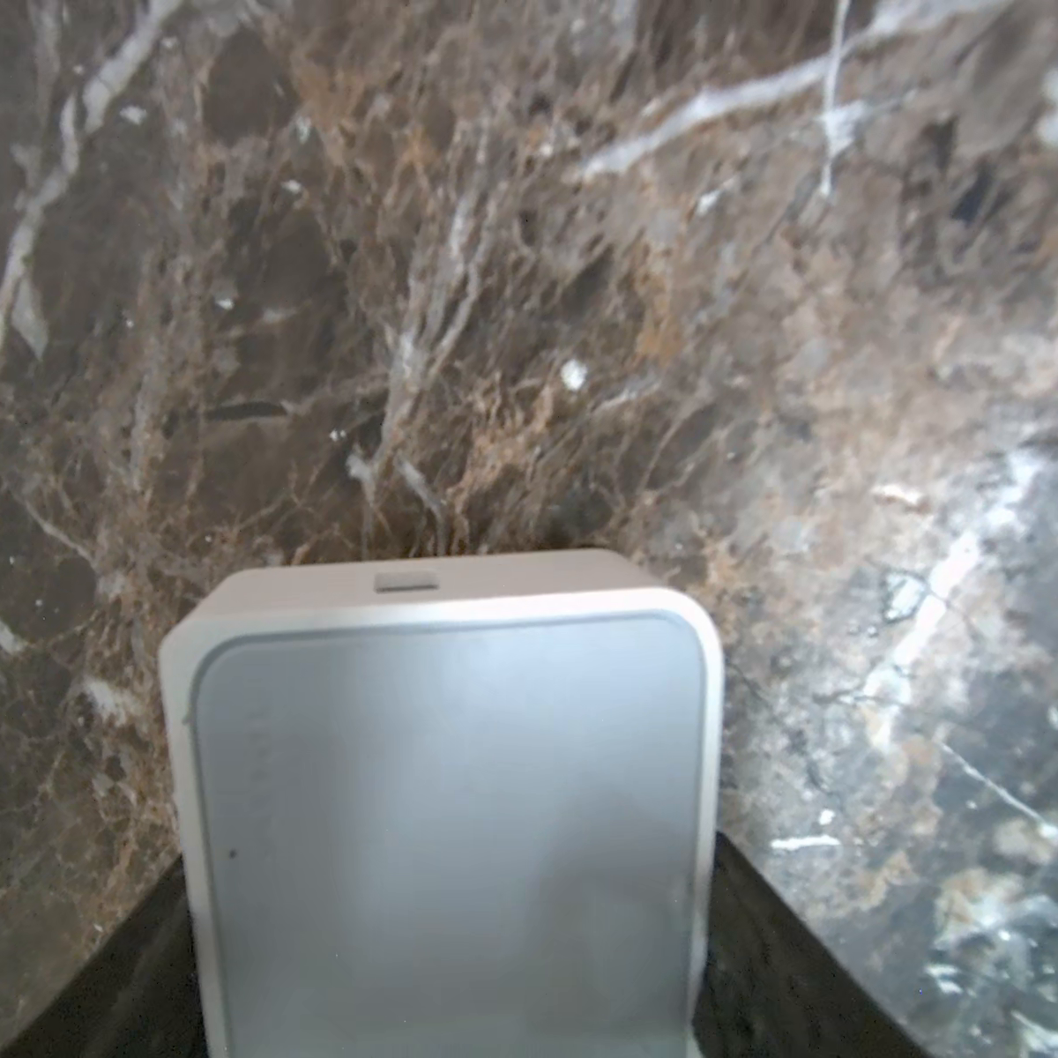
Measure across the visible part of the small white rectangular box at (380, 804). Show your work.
True size ≈ 6.7 cm
Endpoints: (176, 804), (715, 804)
Apparent size = 715 - 176 = 539 px
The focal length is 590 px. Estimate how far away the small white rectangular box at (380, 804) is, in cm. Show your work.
Distance from the camera = focal length × true size / apparent size = 590 × 6.7 / 539 = 7.3 cm
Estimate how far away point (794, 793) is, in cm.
9.8
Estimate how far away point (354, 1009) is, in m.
0.078
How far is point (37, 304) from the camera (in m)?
0.115
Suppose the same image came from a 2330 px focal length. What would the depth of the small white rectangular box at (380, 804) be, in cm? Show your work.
Distance from the camera = focal length × true size / apparent size = 2330 × 6.7 / 539 = 29.0 cm
